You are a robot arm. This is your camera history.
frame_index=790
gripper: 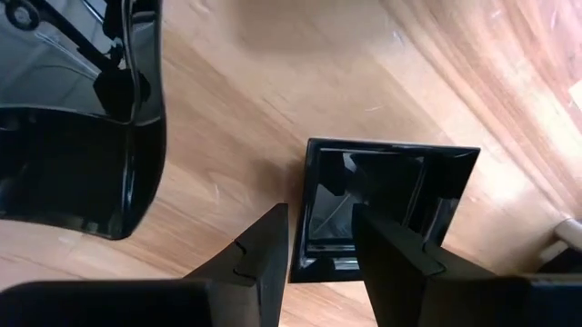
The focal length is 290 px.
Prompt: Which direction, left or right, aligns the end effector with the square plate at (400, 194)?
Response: right

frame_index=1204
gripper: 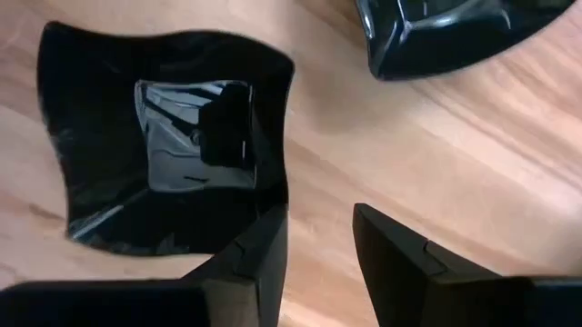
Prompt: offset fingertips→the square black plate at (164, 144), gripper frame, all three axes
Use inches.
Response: left 2.9, up 0.6, forward 1.7

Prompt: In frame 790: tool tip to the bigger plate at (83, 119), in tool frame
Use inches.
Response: left 3.1, up 1.4, back 0.2

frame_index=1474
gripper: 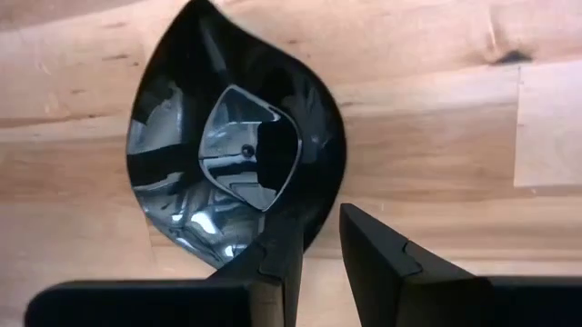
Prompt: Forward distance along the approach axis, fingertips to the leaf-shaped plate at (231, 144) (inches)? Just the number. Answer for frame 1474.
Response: 1.0

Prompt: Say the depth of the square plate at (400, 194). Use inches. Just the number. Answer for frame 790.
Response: 5.0

